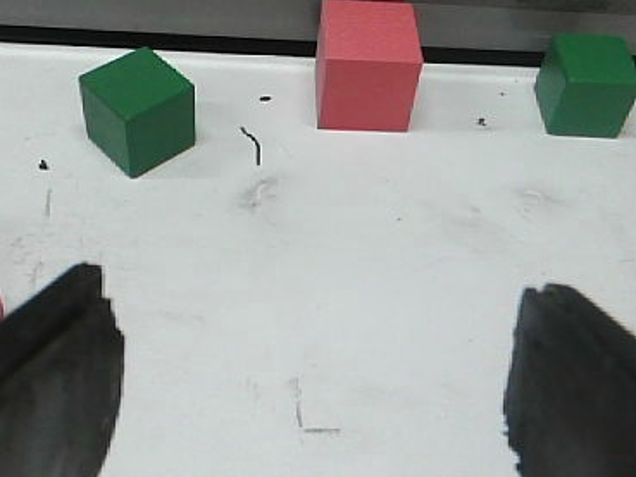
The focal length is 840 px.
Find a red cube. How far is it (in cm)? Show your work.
Position in the image: (367, 50)
Edges: (365, 130), (372, 1)
Size in the image = √((372 - 365)² + (130 - 1)²) = 129 px
Physical size ≈ 8.3 cm
Depth = focal length × physical size / size in the image = 840 × 8.3 / 129 = 54.0 cm
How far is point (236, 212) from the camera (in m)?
0.490
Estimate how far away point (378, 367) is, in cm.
42.8
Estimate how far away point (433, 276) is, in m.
0.472
